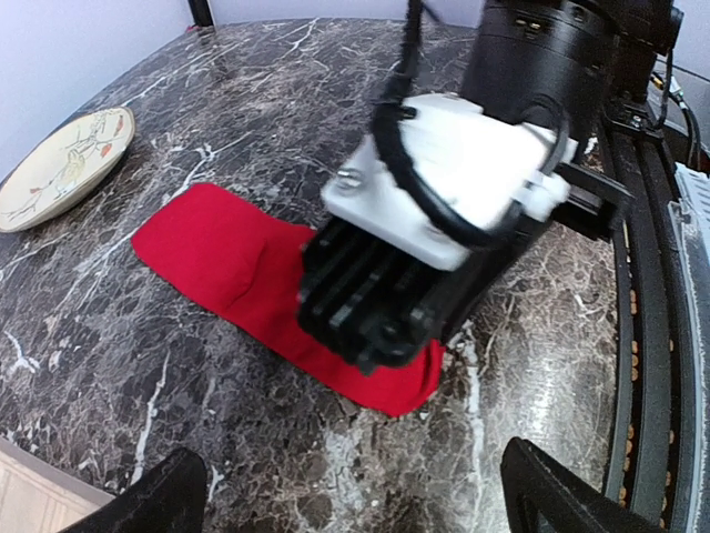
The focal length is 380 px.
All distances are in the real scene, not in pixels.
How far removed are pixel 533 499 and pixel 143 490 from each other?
0.087 meters

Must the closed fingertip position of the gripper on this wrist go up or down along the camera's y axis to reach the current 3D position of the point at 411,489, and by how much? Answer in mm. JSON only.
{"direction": "down", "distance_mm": 47}

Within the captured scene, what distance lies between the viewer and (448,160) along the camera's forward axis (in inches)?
3.10

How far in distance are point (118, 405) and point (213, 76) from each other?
419mm

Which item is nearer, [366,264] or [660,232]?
[366,264]

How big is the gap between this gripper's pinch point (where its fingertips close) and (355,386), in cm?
8.8

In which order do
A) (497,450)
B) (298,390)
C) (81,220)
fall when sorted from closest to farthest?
1. (497,450)
2. (298,390)
3. (81,220)

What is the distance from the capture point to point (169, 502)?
0.068 metres

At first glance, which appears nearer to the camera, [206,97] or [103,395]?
[103,395]

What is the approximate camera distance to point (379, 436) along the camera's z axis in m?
0.165

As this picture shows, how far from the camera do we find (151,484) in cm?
6.5

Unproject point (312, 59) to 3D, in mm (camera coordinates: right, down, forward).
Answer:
(-42, -260, 426)

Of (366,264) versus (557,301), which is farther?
(557,301)

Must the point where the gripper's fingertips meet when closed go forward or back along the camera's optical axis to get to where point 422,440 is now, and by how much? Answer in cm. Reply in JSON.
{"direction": "forward", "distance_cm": 7.2}

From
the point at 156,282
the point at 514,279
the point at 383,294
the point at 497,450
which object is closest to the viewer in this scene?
the point at 383,294

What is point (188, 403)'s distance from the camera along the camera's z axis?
183mm

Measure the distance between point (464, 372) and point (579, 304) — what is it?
0.084m

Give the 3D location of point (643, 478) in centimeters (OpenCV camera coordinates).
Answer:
(14.9, 10.5, 12.9)

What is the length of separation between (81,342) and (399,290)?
0.236 metres

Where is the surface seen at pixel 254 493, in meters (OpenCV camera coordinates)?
(-0.043, 0.105, 0.153)

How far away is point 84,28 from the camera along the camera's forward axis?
44.8cm

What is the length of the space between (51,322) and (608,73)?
0.351 metres

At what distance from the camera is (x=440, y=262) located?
2.87 inches

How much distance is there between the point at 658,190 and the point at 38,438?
49.4 centimetres

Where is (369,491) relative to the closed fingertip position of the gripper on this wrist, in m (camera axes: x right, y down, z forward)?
(0.009, 0.048, 0.060)

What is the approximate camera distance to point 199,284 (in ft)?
0.746

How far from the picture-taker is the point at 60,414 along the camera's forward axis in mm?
180
